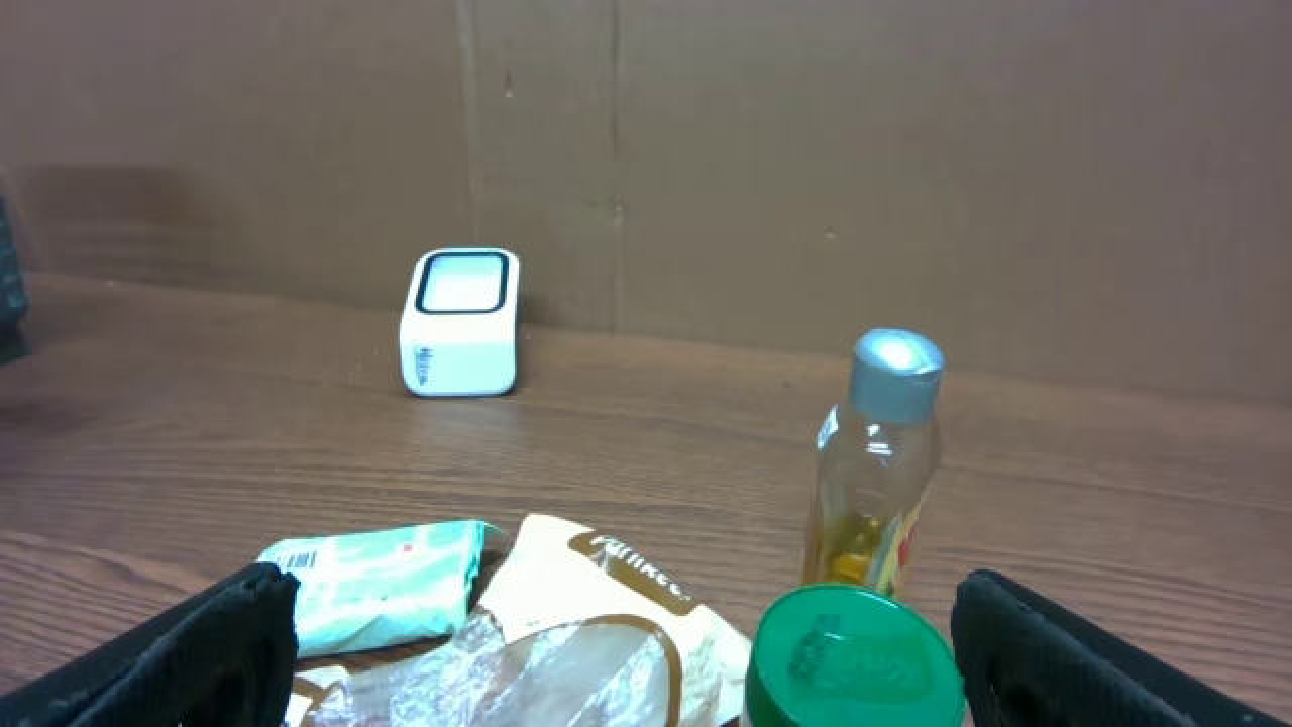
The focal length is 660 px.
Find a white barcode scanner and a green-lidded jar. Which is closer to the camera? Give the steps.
White barcode scanner: pixel (459, 309), depth ≈ 52.1 cm
Green-lidded jar: pixel (850, 663), depth ≈ 20.5 cm
Comparison: 20.5 < 52.1
Answer: green-lidded jar
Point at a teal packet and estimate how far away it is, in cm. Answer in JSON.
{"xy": [388, 578], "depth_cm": 31.2}
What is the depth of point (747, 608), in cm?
33.1
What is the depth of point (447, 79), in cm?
59.0
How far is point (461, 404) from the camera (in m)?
0.517
